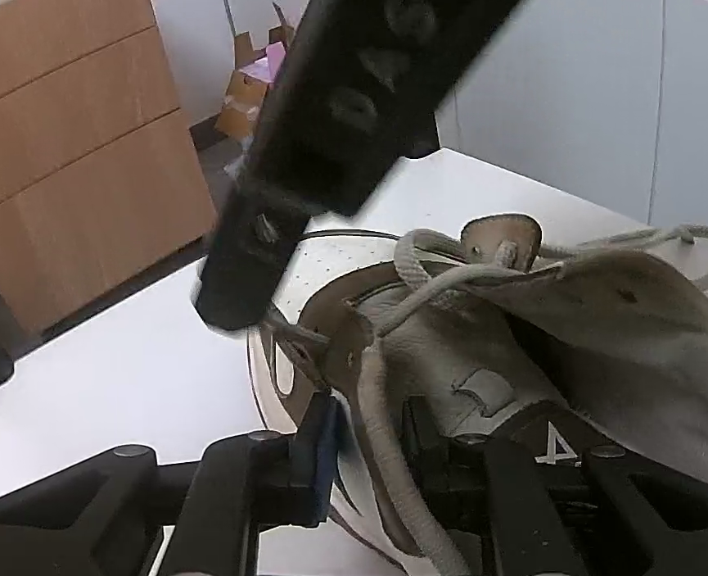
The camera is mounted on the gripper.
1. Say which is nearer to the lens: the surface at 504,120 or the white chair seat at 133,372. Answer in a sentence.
Looking at the surface at 504,120 and the white chair seat at 133,372, what sits nearer the lens is the white chair seat at 133,372.
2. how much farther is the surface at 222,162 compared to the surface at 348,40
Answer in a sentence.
Measured from the camera, the surface at 222,162 sits behind the surface at 348,40 by 103.7 centimetres.
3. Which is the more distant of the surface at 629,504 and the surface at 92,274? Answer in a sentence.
Out of the surface at 629,504 and the surface at 92,274, the one further from the camera is the surface at 92,274.
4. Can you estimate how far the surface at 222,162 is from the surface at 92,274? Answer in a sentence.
The 3D distance between the surface at 92,274 and the surface at 222,162 comes to 31.9 centimetres.
